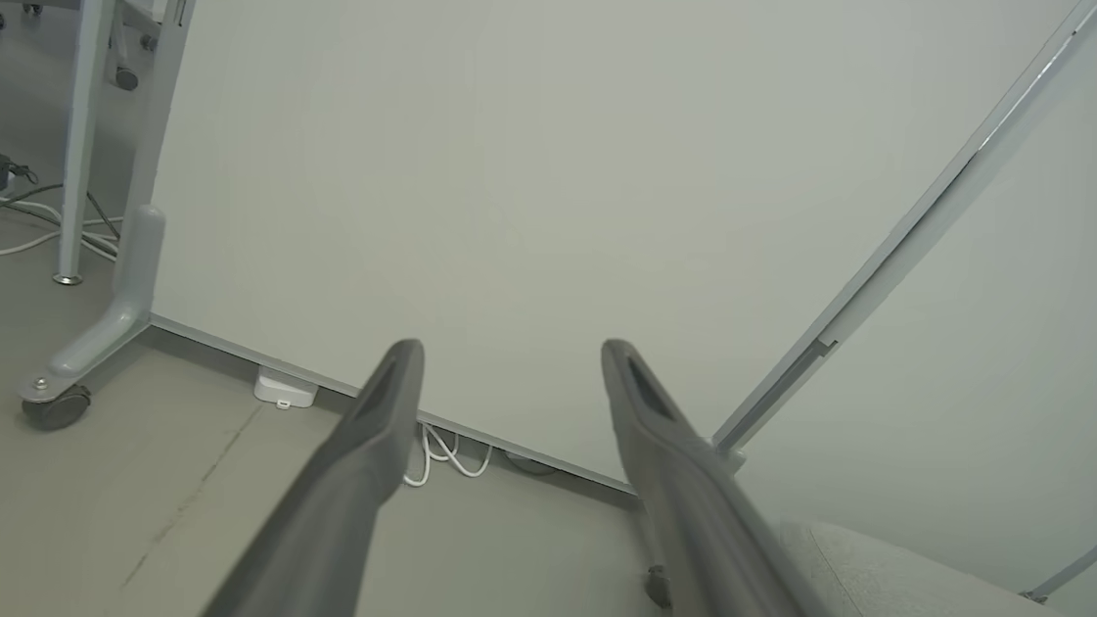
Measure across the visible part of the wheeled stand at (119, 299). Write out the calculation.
True span ≈ 28.8 cm
Edge pixels: (38, 426), (163, 231)
Span in pixels = √((163 - 38)² + (426 - 231)²) = 232 px
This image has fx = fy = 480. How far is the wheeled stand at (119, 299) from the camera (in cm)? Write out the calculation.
Depth = focal length × true span / span in pixels = 480 × 28.8 / 232 = 59.6 cm
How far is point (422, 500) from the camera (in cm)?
76.7
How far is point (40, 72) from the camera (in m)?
1.476
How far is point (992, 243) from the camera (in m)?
0.742
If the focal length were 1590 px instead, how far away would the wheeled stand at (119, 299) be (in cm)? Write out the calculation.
Depth = focal length × true span / span in pixels = 1590 × 28.8 / 232 = 197.4 cm
